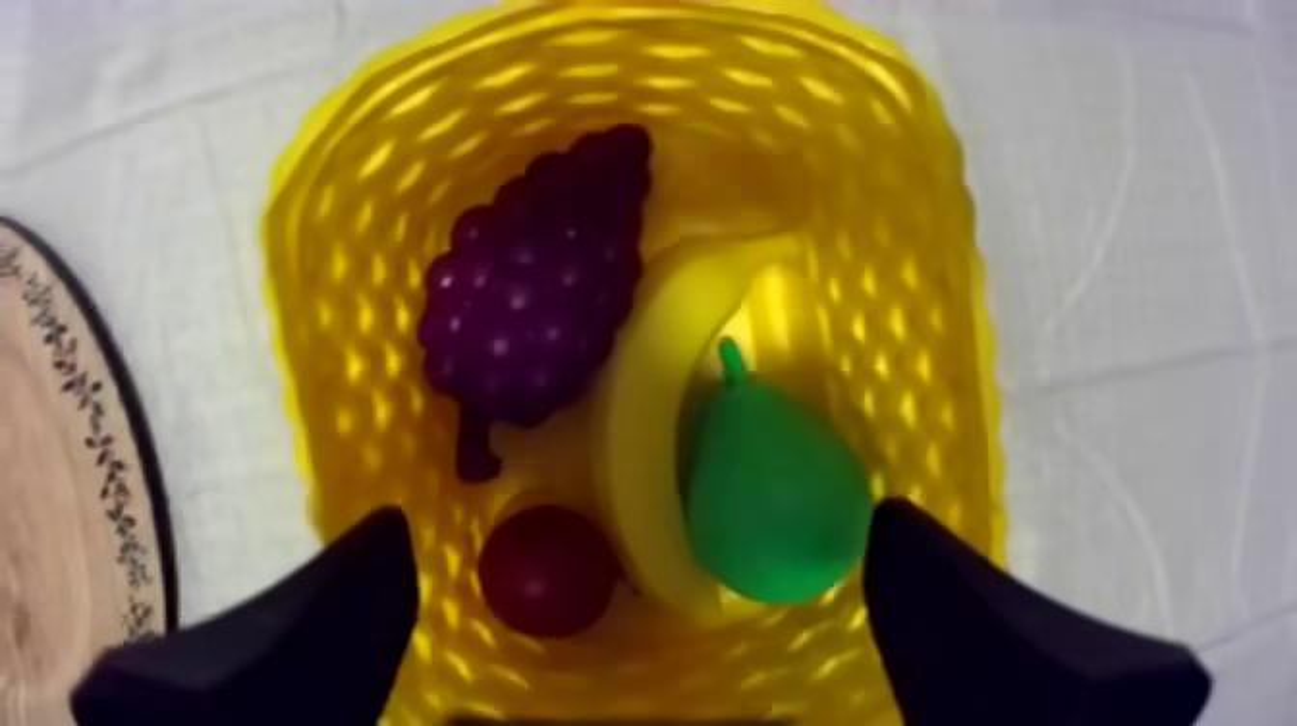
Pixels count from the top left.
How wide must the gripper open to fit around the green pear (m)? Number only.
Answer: 0.071
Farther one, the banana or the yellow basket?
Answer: banana
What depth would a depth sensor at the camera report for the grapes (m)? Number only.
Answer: 0.224
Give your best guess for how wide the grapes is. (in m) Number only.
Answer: 0.061
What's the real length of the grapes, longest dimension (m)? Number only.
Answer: 0.110
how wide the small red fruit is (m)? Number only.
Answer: 0.045
